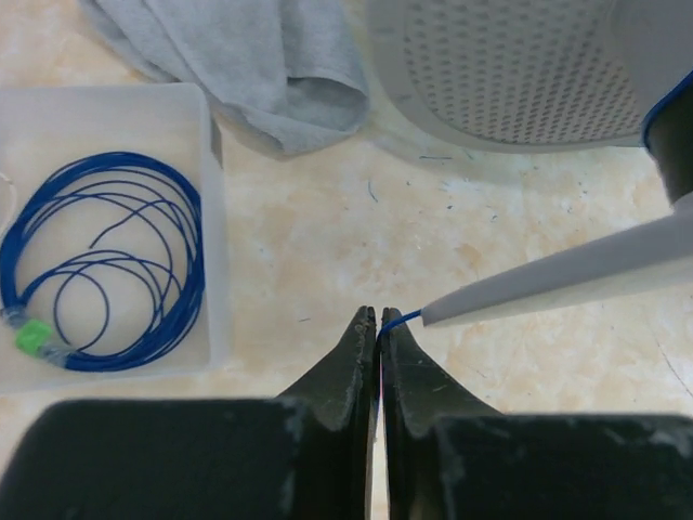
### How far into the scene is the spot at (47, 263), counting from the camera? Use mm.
314 mm

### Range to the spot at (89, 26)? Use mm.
349 mm

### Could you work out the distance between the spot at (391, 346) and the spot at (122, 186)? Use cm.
27.7 cm

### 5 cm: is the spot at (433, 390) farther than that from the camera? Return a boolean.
true

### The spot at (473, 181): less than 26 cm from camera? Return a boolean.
false

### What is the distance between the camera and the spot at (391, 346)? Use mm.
112 mm

